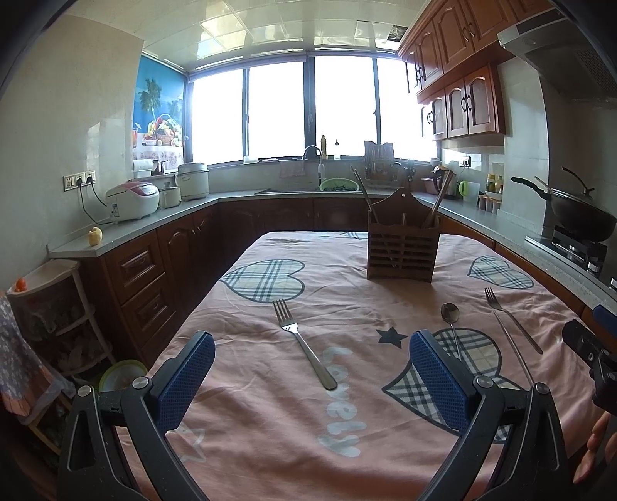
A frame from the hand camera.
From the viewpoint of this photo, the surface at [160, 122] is 1.57 metres away.
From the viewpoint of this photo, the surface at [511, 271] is 0.46 metres away.
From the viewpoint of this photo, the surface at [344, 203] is 1.57 metres away.
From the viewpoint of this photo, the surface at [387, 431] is 0.17 metres away.
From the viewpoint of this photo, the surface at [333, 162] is 1.96 metres away.
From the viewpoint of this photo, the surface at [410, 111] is 1.86 metres away.
